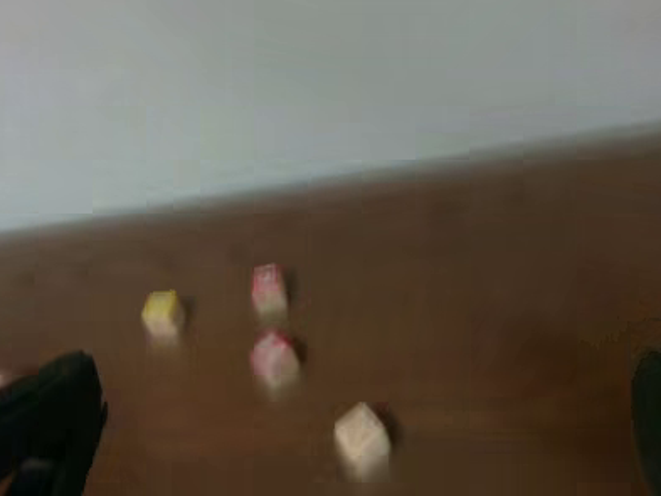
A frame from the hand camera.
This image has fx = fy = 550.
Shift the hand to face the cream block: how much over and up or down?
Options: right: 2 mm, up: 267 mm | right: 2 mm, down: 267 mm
right: 2 mm, down: 267 mm

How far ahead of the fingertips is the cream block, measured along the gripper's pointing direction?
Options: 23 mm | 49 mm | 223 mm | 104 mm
223 mm

